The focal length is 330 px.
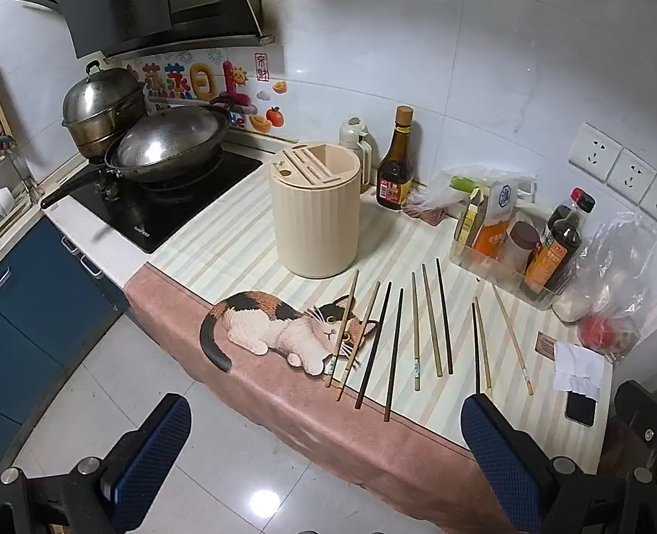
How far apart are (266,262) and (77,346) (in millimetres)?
1284

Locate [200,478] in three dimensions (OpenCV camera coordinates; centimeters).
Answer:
(-49.0, 78.9, 99.4)

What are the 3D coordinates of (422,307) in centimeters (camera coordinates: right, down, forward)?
(17.2, 7.2, 58.1)

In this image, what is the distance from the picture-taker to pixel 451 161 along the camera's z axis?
66.9 cm

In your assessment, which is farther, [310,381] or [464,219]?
[464,219]

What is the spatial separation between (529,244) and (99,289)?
1.62m

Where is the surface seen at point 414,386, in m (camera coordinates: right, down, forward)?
(0.136, 0.185, 0.484)

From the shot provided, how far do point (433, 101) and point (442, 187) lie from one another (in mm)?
190

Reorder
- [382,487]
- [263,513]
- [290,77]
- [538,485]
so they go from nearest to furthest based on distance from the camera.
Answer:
[538,485] < [382,487] < [290,77] < [263,513]

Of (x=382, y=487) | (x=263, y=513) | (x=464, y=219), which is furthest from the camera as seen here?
(x=263, y=513)

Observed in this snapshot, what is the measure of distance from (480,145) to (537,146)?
123 millimetres

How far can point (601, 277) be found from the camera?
1.427 feet

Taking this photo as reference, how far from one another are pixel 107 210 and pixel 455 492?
1.04m

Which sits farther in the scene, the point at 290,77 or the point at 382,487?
the point at 290,77

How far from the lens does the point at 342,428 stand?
44.1 cm

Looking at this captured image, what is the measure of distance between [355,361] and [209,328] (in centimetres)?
25.9

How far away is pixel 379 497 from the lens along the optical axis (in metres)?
0.54

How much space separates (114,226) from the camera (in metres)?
0.74

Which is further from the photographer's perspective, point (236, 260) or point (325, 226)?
point (236, 260)

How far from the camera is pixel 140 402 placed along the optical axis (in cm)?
117.0

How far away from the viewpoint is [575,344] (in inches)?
20.27

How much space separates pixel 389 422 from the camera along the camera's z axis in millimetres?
445

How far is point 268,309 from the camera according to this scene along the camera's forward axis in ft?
1.88
